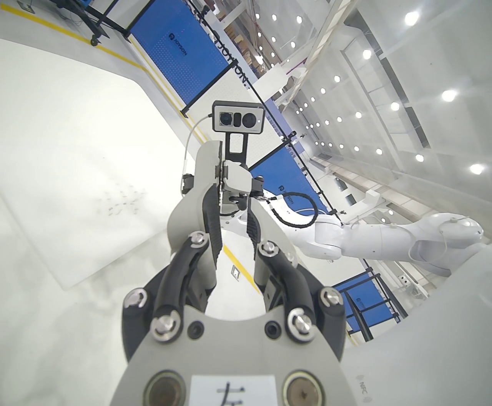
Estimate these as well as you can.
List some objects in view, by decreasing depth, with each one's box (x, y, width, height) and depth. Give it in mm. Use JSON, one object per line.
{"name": "blue partition panel", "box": [334, 274, 59, 58], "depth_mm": 3351}
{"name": "blue partition panel", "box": [251, 148, 76, 67], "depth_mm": 3271}
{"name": "white partition panel", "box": [188, 70, 93, 96], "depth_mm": 2804}
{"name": "blue partition panel", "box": [131, 0, 97, 104], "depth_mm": 2580}

